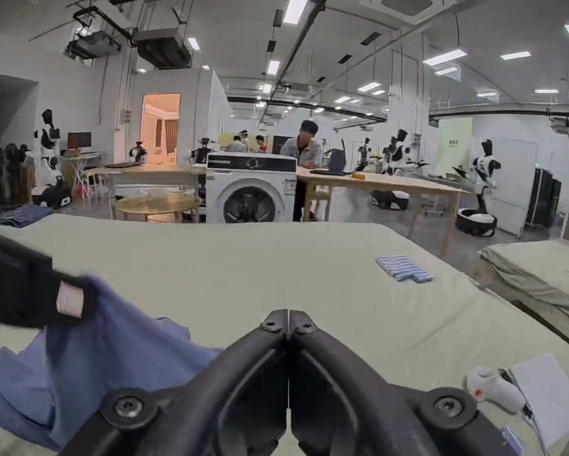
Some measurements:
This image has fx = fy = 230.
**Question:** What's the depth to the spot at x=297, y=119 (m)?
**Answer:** Roughly 7.887 meters.

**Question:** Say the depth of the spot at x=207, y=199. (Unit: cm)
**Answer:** Somewhere near 144.1 centimeters.

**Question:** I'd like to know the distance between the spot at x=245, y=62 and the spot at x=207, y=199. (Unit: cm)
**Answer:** That's roughly 881.4 centimeters.

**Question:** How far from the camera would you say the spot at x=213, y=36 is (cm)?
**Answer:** 612.7 centimeters from the camera.

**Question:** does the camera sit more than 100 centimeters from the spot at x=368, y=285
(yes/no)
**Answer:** no

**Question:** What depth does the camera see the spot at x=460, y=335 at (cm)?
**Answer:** The depth is 37.6 centimeters.

